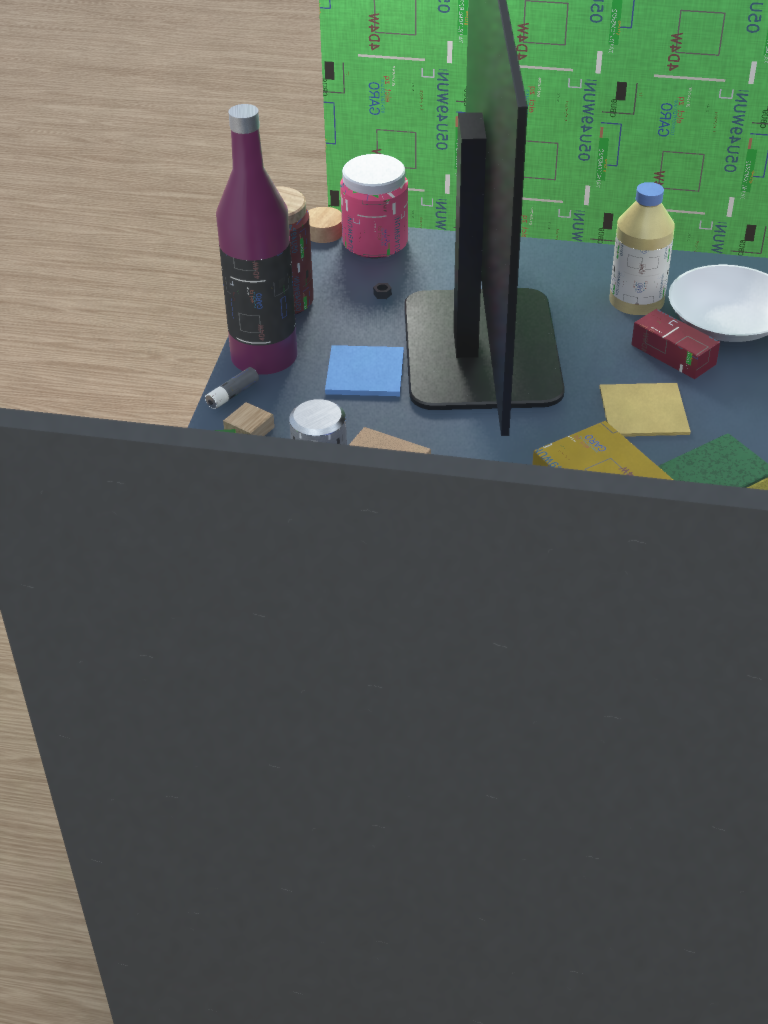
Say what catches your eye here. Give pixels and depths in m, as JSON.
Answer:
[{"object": "monitor", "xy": [486, 254], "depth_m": 1.522}, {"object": "bottle", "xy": [642, 253], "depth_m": 1.667}]

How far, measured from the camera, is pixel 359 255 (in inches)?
71.71

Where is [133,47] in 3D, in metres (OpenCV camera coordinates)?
(-0.621, -1.152, 3.651)

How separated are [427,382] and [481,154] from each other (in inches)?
10.31

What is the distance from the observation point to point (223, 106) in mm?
3414

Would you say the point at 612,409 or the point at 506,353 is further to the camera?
the point at 612,409

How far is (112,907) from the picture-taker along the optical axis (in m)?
1.434

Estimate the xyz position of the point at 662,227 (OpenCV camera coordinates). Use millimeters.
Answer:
(313, -320, 1656)

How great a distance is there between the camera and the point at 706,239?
2.158 meters

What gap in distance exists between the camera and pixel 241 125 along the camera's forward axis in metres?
1.468

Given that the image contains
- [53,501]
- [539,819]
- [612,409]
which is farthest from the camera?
[612,409]

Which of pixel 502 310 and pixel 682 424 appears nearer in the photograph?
pixel 502 310

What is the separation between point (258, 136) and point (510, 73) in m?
0.348

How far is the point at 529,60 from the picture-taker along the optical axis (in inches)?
79.63

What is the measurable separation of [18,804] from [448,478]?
3.895 ft

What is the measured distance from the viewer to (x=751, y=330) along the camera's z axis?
1691 mm

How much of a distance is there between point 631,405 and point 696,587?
0.610m

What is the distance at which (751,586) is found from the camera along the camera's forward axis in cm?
99.8
